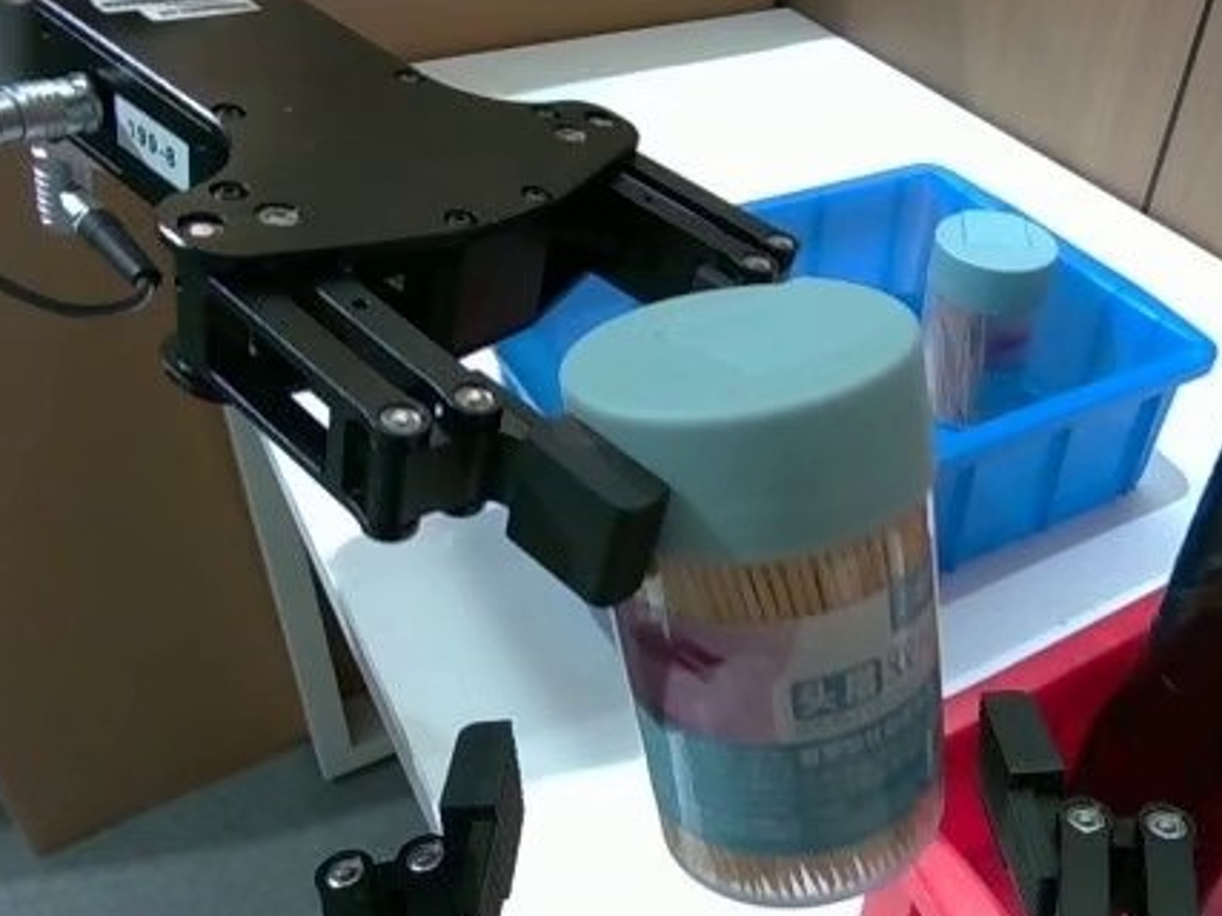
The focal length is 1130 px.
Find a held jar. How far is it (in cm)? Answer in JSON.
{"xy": [779, 591], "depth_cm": 13.9}
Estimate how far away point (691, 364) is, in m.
0.146
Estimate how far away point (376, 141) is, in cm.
17.5
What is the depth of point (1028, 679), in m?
0.294
